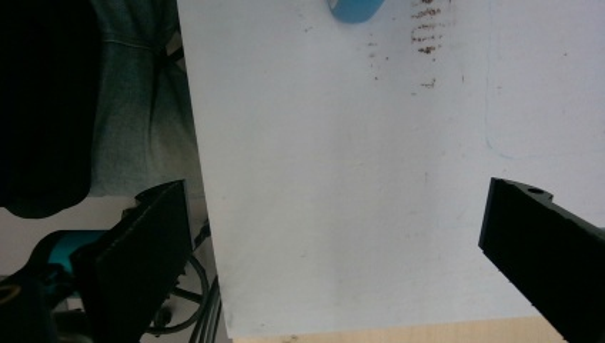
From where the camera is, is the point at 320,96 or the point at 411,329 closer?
the point at 320,96

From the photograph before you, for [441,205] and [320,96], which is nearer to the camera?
[320,96]

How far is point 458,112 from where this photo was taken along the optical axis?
1.032 ft

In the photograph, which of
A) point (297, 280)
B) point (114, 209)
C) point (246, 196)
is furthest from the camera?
point (114, 209)

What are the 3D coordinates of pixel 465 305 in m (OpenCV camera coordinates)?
(0.191, 0.157, 0.360)

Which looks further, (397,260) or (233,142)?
(397,260)

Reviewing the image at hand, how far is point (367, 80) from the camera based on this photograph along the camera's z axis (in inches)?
12.10

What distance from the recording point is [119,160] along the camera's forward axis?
16.34 inches

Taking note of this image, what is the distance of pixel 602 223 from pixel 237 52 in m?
0.433

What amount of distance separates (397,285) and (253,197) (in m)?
0.192

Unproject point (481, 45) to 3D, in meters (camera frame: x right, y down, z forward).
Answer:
(0.176, -0.124, 0.302)

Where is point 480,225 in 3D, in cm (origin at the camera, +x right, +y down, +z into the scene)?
(19.6, 5.9, 33.9)

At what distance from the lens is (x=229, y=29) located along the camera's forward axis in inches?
11.68

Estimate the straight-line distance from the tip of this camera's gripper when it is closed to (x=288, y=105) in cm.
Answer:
21.3

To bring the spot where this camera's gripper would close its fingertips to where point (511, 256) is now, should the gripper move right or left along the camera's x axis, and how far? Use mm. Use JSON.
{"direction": "right", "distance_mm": 50}

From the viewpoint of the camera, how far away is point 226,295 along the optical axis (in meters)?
0.355

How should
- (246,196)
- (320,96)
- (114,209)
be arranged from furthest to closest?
1. (114,209)
2. (246,196)
3. (320,96)

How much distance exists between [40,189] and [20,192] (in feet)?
0.061

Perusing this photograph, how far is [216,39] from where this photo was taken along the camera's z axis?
0.979 ft

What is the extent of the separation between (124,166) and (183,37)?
21.3cm

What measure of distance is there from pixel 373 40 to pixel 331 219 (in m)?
0.186

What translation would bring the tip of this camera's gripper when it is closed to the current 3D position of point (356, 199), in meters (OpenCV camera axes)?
(0.049, 0.024, 0.220)

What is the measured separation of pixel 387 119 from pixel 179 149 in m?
0.283

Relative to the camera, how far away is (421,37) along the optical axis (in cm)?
30.0

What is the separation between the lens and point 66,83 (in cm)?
34.3

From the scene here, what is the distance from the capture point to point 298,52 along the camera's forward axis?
0.301 m

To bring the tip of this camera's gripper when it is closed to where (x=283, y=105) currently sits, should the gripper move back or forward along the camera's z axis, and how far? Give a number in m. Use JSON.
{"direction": "forward", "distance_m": 0.199}
